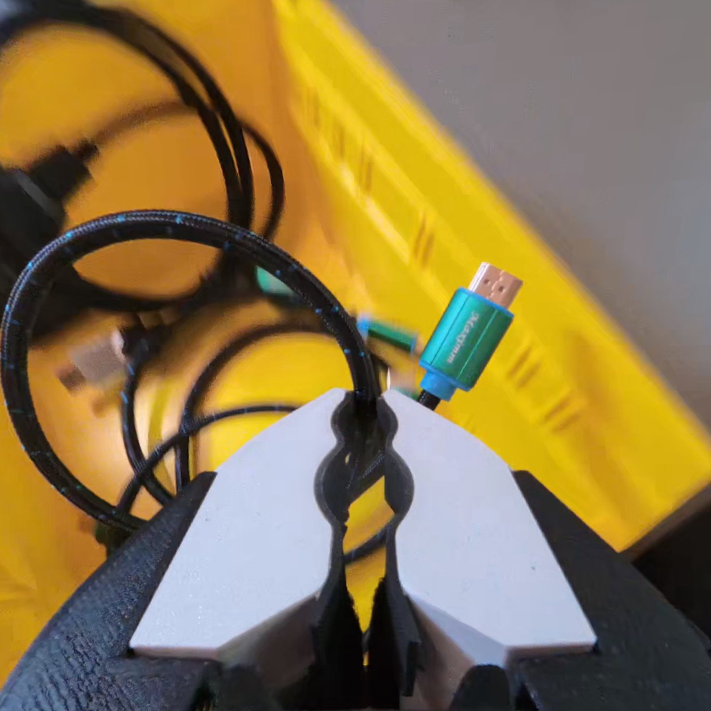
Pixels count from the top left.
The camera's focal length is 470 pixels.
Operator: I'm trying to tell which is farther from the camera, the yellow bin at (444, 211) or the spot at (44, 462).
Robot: The yellow bin at (444, 211).
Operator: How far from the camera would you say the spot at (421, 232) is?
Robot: ~210 mm.
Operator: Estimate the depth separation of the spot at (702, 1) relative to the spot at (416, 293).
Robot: ~189 mm.
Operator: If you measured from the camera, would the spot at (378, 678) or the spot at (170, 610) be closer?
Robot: The spot at (170, 610).
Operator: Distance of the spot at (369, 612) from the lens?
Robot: ~193 mm.
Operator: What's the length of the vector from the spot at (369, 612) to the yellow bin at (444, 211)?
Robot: ~173 mm.
